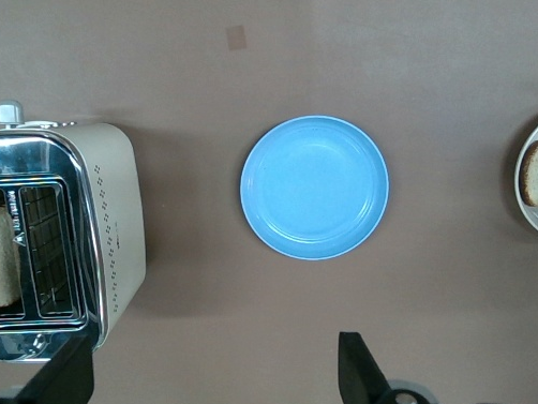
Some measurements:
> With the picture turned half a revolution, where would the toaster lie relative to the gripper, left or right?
right
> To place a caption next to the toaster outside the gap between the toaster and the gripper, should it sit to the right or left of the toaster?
left
